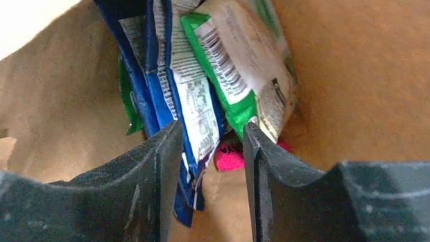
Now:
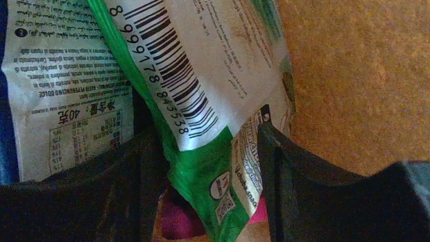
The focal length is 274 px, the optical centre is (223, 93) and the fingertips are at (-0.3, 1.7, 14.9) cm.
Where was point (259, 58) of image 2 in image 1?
[267, 51]
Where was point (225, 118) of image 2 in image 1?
[250, 85]
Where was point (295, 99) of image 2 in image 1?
[296, 74]
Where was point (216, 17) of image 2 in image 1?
[240, 31]
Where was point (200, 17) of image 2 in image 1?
[232, 33]
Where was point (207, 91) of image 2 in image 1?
[240, 71]
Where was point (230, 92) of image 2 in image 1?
[252, 71]
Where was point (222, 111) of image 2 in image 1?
[248, 81]
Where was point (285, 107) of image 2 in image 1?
[287, 80]
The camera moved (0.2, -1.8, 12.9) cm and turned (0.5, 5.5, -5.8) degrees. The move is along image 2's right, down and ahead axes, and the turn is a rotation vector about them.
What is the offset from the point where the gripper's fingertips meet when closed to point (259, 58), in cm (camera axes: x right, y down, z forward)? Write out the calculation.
Same point in image 1: (267, 51)
Lens distortion: small, but the shift is too small to rely on once the turn is undone
Estimated depth ~ 16.8 cm
Right of the camera = (x - centre x) * depth / focal length = (259 - 223) * 16.8 / 274 = 2.2 cm
Down from the camera = (y - centre y) * depth / focal length = (58 - 93) * 16.8 / 274 = -2.1 cm
From the fingertips = (right, down, depth) - fingertips = (2.2, -2.1, 16.8) - (-0.3, 1.7, 14.9) = (2.5, -3.8, 1.9) cm
Between the fingers? no
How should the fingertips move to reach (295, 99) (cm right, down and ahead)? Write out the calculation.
Same point in image 1: (296, 74)
Lens distortion: small
With the camera's turn undone = (296, 74) rotated by (-0.5, -5.5, 5.8) degrees = (270, 83)
Shift in x = 270 - 295 = -25 px
Pixels from centre = 270 - 223 = 47 px
Depth = (focal length * move right - pixels from centre * move ahead) / shift = (274 * 0.2 - 47 * 12.9) / (-25) = (54.8 - 606.3) / (-25) = -551.5 / (-25) = 22.1 cm
Right of the camera = (x - centre x) * depth / focal length = (295 - 223) * 22.1 / 274 = 5.8 cm
Down from the camera = (y - centre y) * depth / focal length = (99 - 93) * 22.1 / 274 = 0.5 cm
From the fingertips = (right, down, depth) - fingertips = (5.8, 0.5, 22.1) - (-0.3, 1.7, 14.9) = (6.1, -1.2, 7.2) cm
Between the fingers? no
